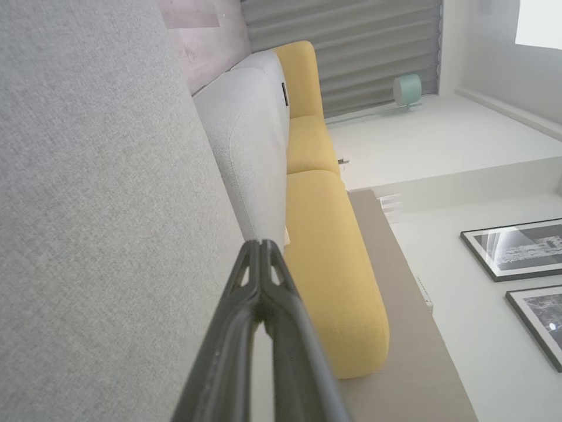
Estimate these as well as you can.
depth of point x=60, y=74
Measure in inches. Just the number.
6.1

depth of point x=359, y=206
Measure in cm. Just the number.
192.4

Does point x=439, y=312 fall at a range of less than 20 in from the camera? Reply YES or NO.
NO

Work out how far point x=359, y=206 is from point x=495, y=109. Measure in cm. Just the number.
195.6

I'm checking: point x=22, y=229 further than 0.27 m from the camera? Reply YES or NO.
NO

